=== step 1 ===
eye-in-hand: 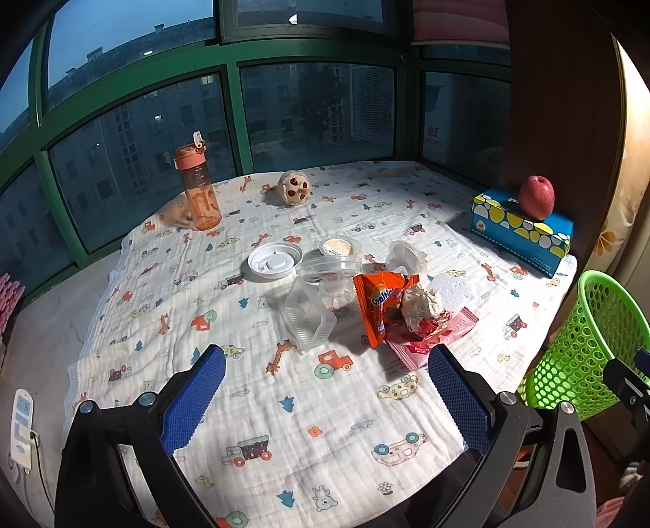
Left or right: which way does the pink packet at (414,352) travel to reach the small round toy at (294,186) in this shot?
left
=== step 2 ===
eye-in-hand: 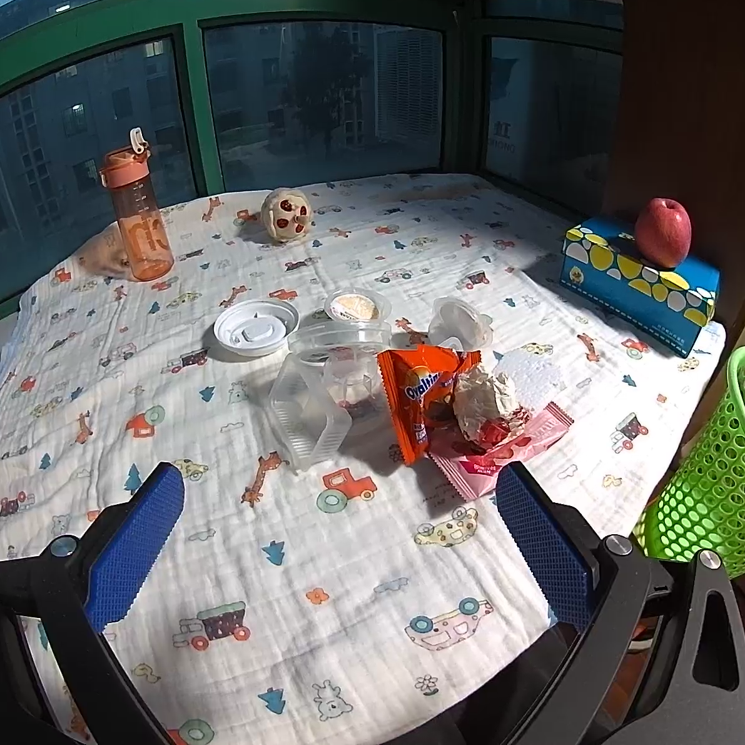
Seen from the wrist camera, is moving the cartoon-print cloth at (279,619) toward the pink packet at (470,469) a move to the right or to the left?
right
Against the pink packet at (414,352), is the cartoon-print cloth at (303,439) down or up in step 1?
down
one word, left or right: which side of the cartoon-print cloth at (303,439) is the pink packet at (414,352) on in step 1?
right
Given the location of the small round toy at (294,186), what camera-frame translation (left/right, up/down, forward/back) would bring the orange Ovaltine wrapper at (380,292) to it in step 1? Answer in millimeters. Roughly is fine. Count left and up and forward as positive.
130, 234, 319
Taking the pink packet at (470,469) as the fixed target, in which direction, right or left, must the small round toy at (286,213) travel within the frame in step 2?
right
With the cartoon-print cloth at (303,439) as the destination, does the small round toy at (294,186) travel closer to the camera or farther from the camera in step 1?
closer
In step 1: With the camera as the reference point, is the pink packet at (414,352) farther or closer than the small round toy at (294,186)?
closer
